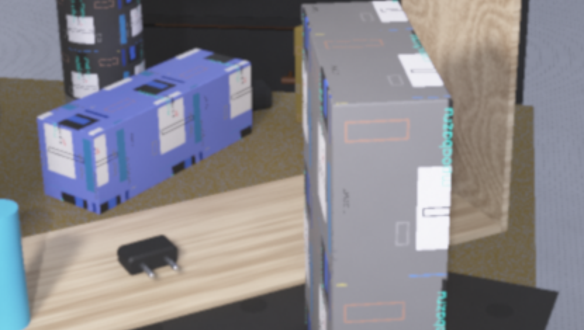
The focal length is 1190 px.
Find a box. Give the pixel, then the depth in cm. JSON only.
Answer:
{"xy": [144, 129], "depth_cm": 98.1}

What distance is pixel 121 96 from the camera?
1005 millimetres

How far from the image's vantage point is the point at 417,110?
577 millimetres

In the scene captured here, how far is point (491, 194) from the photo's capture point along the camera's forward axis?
929 mm

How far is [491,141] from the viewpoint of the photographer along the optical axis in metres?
0.913

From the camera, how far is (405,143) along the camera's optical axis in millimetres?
584

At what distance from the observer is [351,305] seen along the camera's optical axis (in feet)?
2.037

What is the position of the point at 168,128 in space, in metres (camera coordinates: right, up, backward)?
(-0.105, 0.031, -1.006)

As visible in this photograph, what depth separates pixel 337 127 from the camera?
1.895 feet

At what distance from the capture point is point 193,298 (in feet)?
2.745
